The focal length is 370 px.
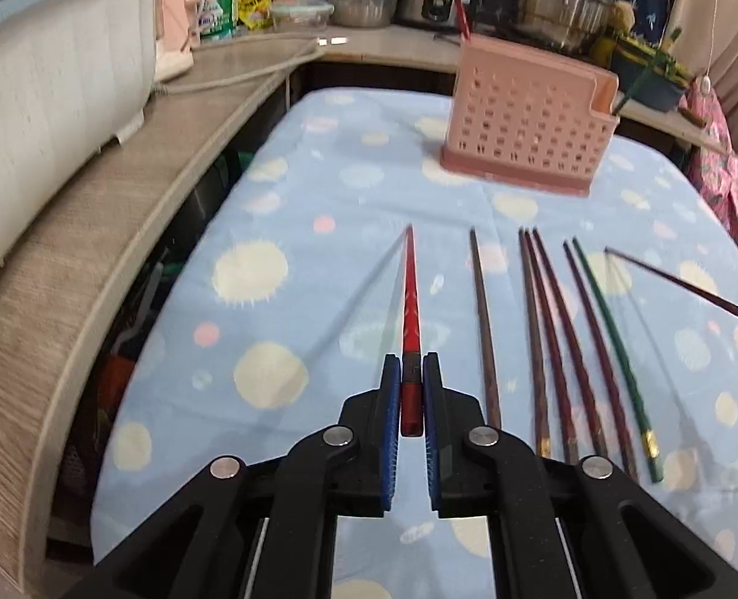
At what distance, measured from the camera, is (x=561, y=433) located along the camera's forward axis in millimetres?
205

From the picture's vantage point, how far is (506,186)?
0.367 meters

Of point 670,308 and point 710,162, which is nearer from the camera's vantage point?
point 670,308

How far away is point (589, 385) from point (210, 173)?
1.894ft

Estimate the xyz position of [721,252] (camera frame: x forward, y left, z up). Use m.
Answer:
(0.324, -0.471, 0.051)

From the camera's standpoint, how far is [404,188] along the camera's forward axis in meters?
0.357

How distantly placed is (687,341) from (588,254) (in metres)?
0.133

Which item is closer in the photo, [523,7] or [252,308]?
[252,308]

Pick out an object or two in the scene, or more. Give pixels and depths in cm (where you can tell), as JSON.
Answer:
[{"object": "wooden counter", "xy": [79, 251]}, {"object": "white tub", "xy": [18, 83]}, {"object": "pink perforated utensil basket", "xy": [525, 131], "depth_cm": 32.8}, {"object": "red chopstick", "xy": [410, 299]}]

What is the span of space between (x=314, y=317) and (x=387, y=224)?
0.114 metres

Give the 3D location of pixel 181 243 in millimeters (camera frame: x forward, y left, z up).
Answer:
(497, 281, 77)

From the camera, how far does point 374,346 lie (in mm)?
246

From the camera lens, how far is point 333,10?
69.5 centimetres

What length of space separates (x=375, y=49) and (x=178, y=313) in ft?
2.027

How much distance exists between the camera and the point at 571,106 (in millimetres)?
292

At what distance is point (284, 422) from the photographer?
21.1cm

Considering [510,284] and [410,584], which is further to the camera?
[510,284]

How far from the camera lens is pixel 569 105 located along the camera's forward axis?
292 millimetres
